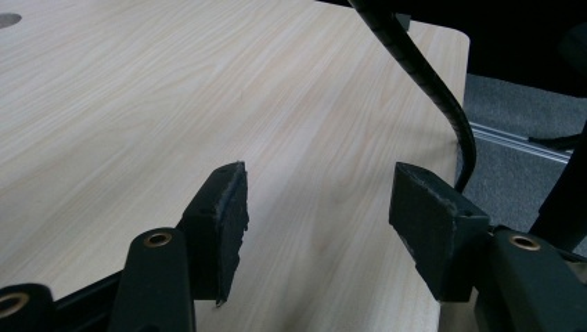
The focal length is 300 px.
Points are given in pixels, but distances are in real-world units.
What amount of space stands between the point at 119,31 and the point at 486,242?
1.323 ft

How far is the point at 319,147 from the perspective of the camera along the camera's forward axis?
0.23 m

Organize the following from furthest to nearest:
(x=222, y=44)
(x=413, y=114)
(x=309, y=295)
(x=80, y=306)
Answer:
1. (x=222, y=44)
2. (x=413, y=114)
3. (x=309, y=295)
4. (x=80, y=306)

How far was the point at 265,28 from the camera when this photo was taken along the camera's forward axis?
0.36 meters

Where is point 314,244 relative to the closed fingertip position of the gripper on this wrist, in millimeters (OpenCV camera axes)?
(3, 39, 61)

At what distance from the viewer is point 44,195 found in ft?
0.62

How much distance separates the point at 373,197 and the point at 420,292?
6.3cm

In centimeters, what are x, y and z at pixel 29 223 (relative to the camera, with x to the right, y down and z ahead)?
(-15.6, 3.5, 17.7)

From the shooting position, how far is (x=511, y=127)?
1.18 m

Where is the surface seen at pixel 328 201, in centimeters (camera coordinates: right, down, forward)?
(2.4, 2.3, 19.4)

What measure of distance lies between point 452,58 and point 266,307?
0.32 metres

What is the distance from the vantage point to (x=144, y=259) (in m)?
0.06

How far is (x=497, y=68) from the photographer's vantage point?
104.8 cm

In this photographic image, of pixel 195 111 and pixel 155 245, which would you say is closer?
pixel 155 245

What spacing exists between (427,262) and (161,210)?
0.16m

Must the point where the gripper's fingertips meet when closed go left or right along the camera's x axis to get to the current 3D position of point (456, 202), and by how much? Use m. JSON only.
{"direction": "right", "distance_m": 0.031}

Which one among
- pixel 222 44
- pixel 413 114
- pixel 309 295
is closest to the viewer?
pixel 309 295

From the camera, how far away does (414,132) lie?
0.793ft

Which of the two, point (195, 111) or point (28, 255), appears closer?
point (28, 255)

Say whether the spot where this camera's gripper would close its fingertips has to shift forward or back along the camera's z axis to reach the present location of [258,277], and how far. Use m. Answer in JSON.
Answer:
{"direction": "forward", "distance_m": 0.047}

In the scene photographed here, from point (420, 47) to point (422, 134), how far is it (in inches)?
6.01

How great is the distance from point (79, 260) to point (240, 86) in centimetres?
18.2

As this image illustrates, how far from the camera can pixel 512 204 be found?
94.3cm

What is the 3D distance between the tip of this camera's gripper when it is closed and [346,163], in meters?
0.11

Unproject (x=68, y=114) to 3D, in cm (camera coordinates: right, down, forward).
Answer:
(-18.3, -4.2, 24.3)

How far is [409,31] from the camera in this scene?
364 mm
